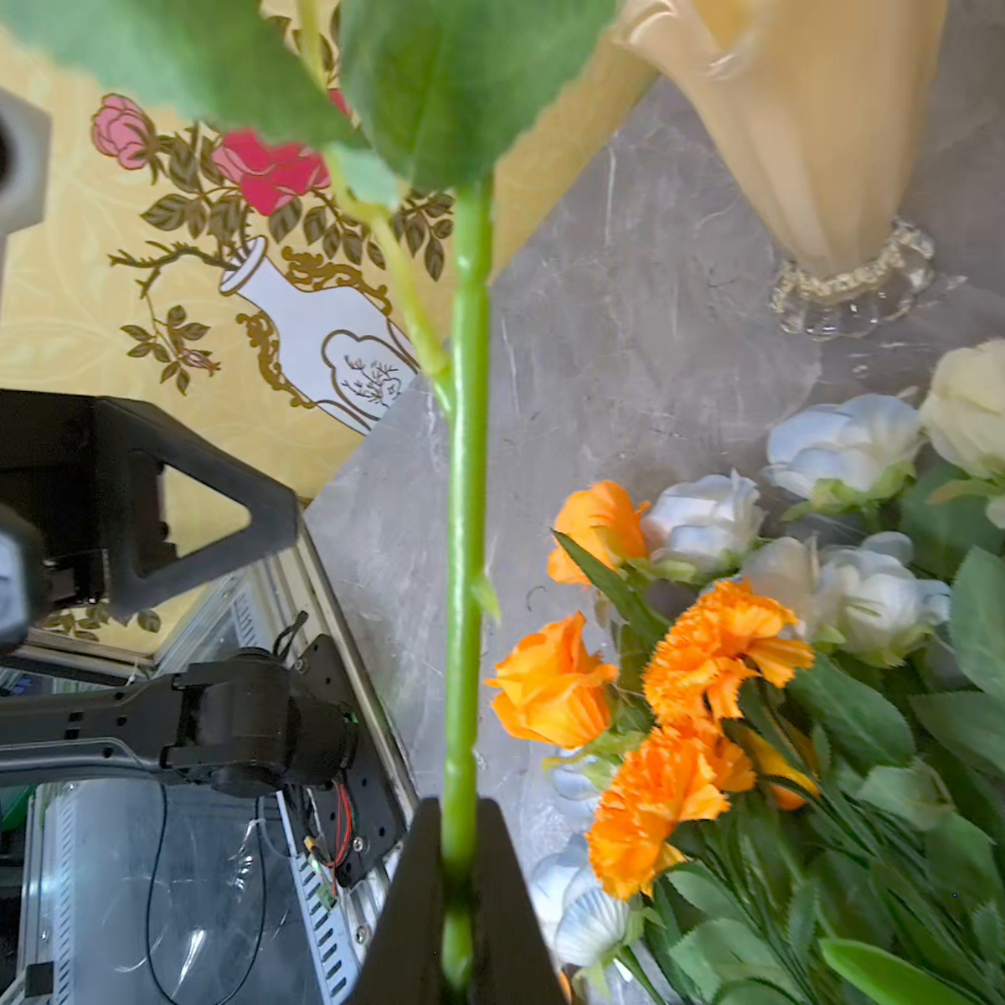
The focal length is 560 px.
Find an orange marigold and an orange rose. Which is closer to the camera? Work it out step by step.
Orange marigold: at (723, 646), depth ≈ 22.9 cm
Orange rose: at (549, 706), depth ≈ 26.4 cm
Compare the depths: 22.9 < 26.4
Answer: orange marigold
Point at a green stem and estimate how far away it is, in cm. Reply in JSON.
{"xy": [466, 556], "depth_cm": 7.4}
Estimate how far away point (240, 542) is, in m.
0.167
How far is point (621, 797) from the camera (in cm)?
23.1
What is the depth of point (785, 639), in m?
0.240
